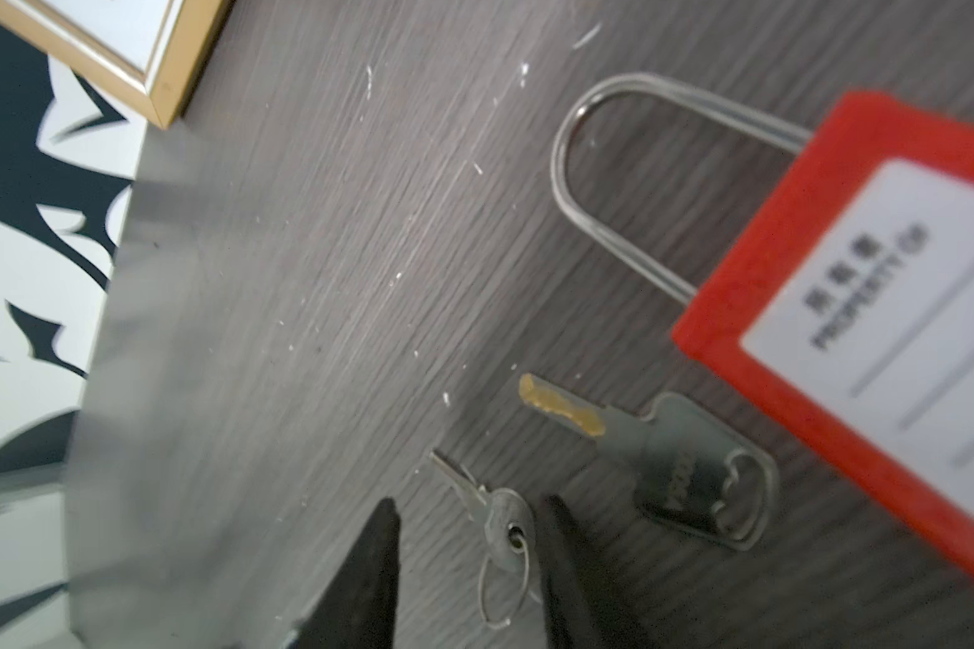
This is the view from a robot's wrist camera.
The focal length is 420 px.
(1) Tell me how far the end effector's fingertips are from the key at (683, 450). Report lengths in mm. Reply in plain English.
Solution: The gap between the jaw tips and the key at (683, 450) is about 48 mm.
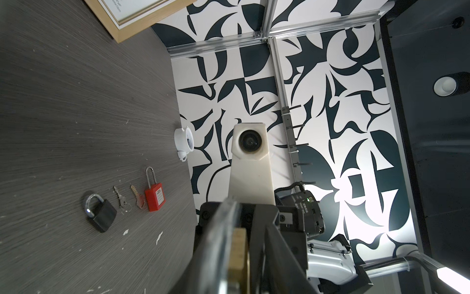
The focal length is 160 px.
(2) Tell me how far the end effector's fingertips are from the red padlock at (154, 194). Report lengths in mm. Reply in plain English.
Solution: The gap between the jaw tips and the red padlock at (154, 194) is about 319 mm.
